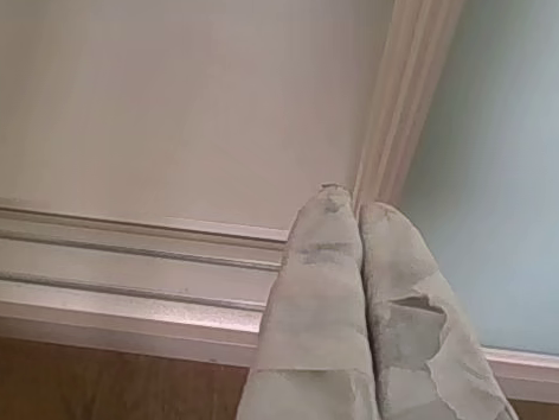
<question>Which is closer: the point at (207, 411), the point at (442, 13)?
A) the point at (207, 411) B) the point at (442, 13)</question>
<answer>B</answer>
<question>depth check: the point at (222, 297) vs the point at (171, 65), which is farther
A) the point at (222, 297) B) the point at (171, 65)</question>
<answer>B</answer>
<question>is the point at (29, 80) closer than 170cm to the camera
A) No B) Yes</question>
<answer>B</answer>
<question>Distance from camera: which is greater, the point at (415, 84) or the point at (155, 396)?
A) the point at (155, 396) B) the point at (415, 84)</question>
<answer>A</answer>
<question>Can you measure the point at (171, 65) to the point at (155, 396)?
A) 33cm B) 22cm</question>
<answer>A</answer>
